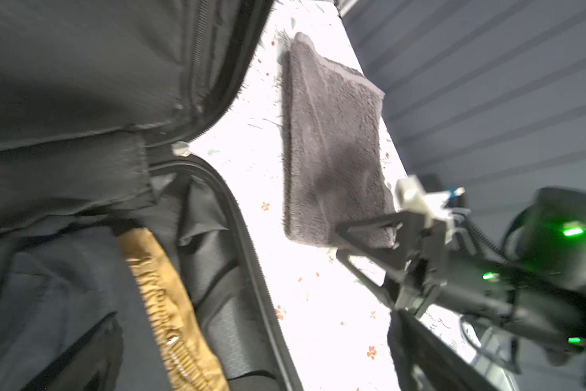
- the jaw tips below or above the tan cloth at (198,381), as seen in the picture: Above
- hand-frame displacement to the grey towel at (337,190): Right by 12.7 cm, down by 11.9 cm, forward by 29.1 cm
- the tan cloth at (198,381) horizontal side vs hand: Left
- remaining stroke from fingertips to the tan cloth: 6.9 cm
